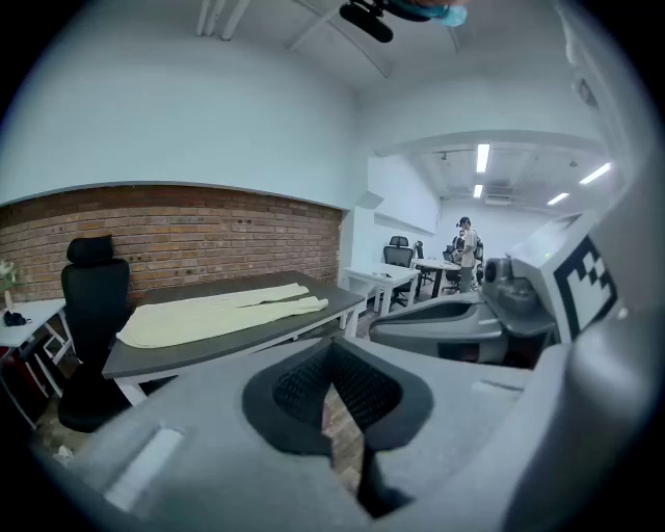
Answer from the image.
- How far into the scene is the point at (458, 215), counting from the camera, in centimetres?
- Around 466.0 centimetres.
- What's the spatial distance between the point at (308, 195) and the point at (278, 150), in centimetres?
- Around 45.5 centimetres.
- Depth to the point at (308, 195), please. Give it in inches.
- Around 52.7 inches.
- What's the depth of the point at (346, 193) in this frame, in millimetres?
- Around 1698 millimetres.
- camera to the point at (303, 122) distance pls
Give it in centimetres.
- Around 114.5 centimetres.
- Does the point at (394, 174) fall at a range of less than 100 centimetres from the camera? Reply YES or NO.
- NO.
